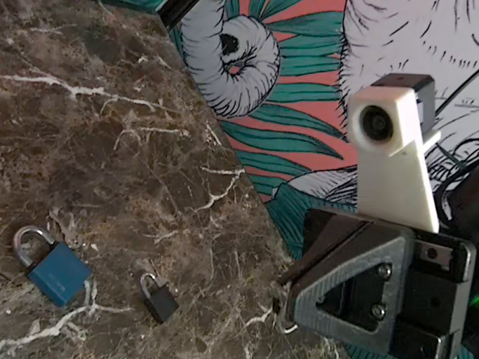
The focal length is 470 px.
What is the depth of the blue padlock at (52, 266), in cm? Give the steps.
True size: about 7.4 cm
Opposite edges: (17, 231), (78, 292)
Size in the image = sqrt((78 - 17)^2 + (292 - 231)^2) = 86 px
Distance from the camera = focal length * true size / size in the image = 470 * 7.4 / 86 = 40.4 cm
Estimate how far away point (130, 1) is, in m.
0.815
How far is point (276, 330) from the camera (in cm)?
64.5
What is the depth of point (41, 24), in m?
0.576
